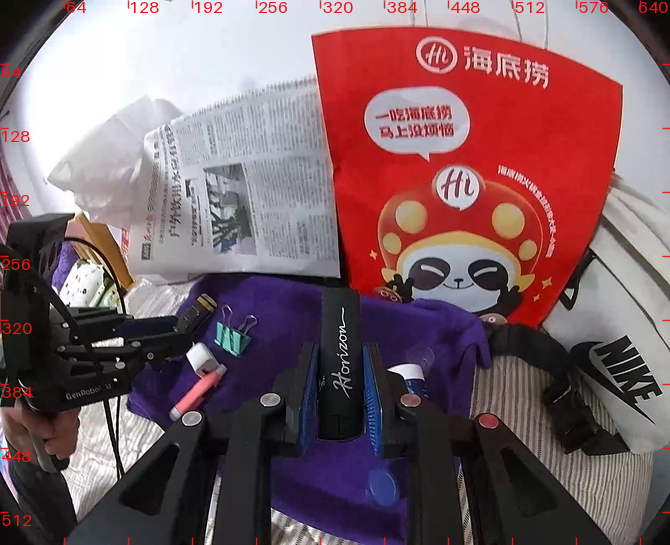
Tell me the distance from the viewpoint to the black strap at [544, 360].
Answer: 19.5 centimeters
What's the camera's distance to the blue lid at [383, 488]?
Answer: 13.3 centimeters
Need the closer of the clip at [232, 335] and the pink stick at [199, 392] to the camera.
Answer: the pink stick
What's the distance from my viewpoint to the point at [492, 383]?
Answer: 20.8 centimeters
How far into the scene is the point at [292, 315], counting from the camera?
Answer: 28.8 centimeters
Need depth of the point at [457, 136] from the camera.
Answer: 14.0 centimeters
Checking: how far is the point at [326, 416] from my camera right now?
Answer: 10.0 centimeters
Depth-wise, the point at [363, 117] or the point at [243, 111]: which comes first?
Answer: the point at [363, 117]
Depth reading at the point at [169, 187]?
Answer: 25.2 centimeters
